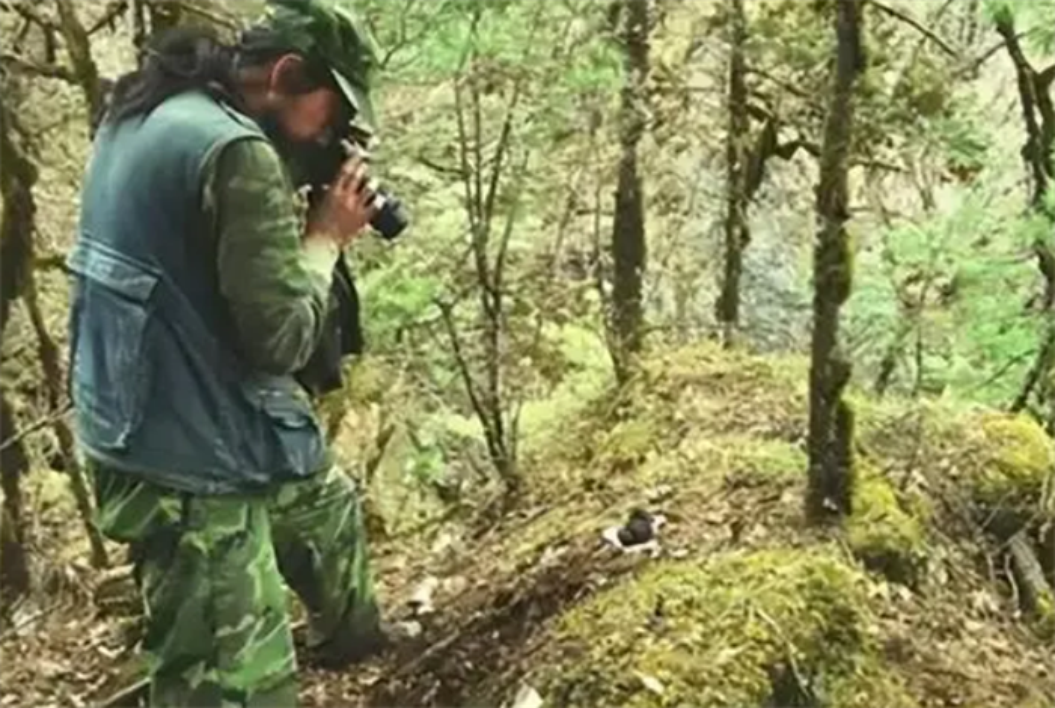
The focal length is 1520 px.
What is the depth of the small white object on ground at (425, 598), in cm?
504.7
